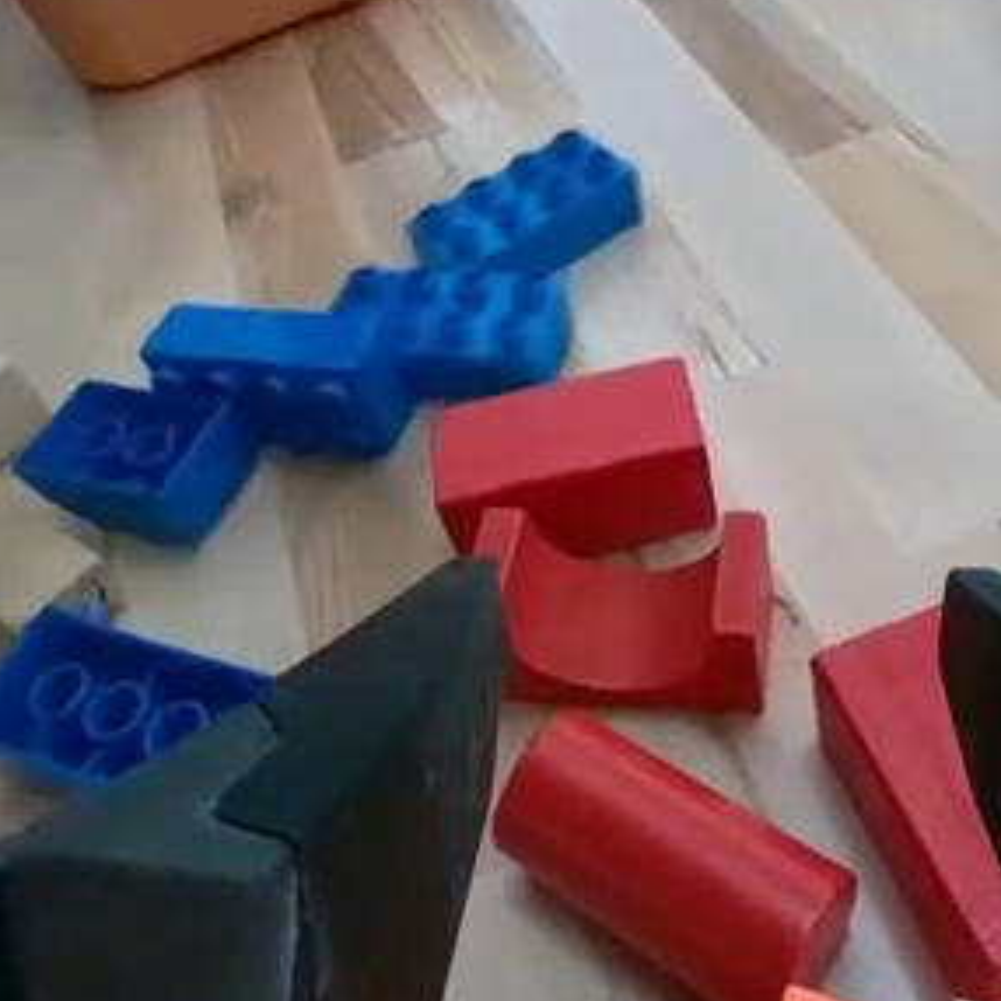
Q: Is it correct to say that the red cylinder at (677, 869) sits nearer to the camera than the blue brick at (537, 215)?
A: Yes
Q: By the rule that equal-sized things look smaller with distance, which of two equal-sized objects at these positions would seem smallest, the red cylinder at (677, 869) or the blue brick at (537, 215)?
A: The blue brick
